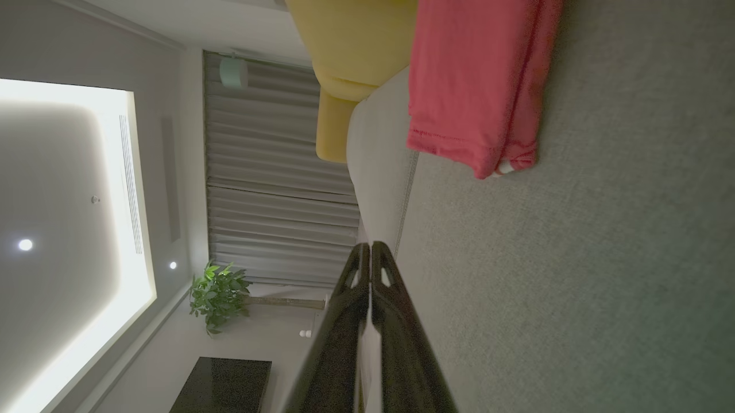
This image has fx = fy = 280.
Q1. Please give distance of the spot at <296, 193> from the spot at <220, 207>. I need it in cm. Number only.
A1. 102

Q2. Camera-to-spot at <220, 207> range? I need it in cm. Number only.
A2. 372

Q3. Tell me the distance from the camera to the spot at <296, 193>. I need it in cm. Number only.
A3. 375

